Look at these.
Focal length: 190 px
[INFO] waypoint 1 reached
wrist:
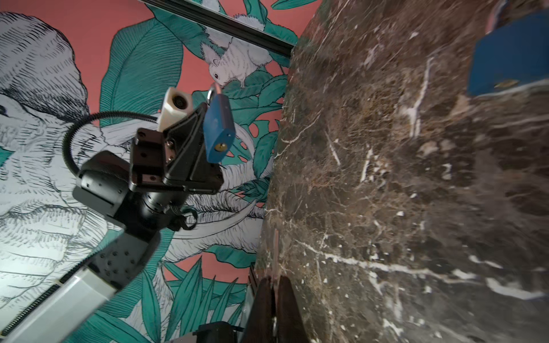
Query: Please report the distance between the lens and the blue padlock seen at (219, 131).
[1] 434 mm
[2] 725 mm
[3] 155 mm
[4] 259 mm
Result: [3]
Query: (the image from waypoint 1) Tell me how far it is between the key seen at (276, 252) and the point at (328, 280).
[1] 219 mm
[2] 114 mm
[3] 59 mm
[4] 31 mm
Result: [1]
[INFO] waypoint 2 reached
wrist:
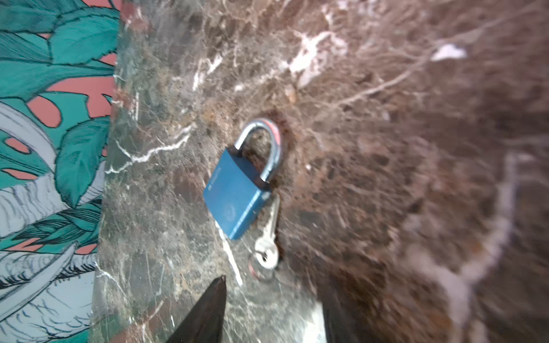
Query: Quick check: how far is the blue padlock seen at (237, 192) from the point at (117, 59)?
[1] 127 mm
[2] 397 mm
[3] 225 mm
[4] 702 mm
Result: [2]
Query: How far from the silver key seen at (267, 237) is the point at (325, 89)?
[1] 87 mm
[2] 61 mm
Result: [1]
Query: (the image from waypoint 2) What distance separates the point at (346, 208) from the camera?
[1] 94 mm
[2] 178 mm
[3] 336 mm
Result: [1]
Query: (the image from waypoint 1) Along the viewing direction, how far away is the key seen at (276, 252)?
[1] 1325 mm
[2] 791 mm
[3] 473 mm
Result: [3]
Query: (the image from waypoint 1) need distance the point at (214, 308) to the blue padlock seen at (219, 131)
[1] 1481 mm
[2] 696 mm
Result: [2]
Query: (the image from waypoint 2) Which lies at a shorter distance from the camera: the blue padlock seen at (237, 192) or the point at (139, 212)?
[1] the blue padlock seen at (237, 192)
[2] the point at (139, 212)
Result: [1]
